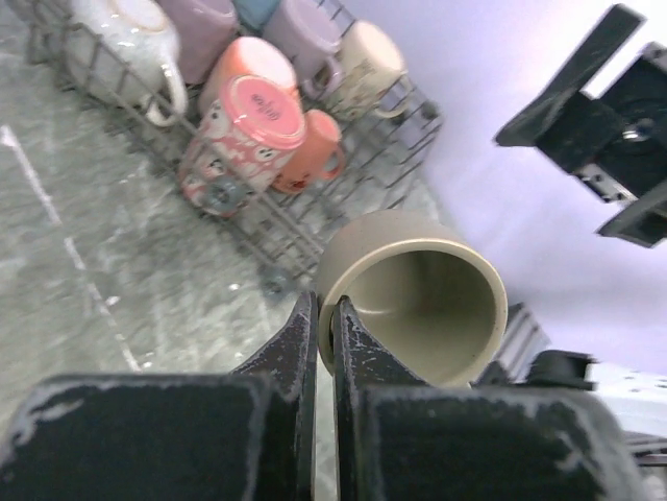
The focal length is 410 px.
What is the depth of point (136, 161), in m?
0.41
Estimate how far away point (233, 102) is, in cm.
33.9
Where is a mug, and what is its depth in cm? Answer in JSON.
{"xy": [427, 296], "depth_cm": 18.5}
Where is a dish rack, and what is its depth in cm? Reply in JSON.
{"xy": [373, 187], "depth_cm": 64.1}
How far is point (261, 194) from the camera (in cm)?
36.0
